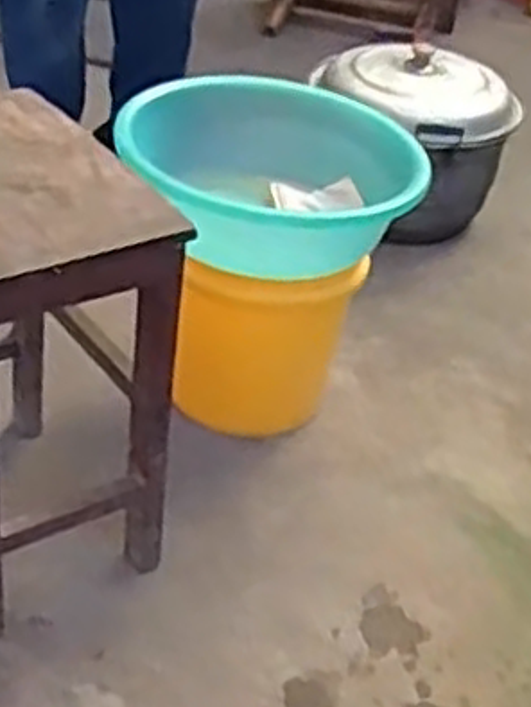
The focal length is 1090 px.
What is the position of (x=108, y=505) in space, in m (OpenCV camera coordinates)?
(-0.163, 0.159, 1.132)

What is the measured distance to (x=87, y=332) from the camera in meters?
1.133

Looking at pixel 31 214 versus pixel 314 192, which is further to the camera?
pixel 314 192

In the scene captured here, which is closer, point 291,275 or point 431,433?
point 291,275

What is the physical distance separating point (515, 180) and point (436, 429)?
2.591 feet

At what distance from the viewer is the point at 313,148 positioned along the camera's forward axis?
143.8 centimetres

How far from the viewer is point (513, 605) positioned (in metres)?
1.251

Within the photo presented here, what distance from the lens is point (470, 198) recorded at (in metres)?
1.946

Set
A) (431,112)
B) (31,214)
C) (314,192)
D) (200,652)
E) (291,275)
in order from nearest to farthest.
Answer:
(31,214)
(200,652)
(291,275)
(314,192)
(431,112)

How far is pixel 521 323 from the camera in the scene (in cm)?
174.6

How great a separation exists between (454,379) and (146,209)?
71.9 centimetres

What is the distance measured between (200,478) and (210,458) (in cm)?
3.5

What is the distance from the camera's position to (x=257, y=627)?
1.173m

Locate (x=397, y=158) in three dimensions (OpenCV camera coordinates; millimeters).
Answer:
(173, -253, 1451)

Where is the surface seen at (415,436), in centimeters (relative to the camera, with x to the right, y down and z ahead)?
(20.1, 11.3, 146.7)

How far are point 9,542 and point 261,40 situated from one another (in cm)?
177.6

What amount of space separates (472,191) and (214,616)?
3.422 feet

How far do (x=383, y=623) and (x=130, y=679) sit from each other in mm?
289

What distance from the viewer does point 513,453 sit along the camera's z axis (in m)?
1.471

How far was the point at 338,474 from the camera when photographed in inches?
54.92

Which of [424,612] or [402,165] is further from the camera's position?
[402,165]

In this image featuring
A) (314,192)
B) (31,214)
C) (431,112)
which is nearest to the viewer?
(31,214)

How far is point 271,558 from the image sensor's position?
1.257 m
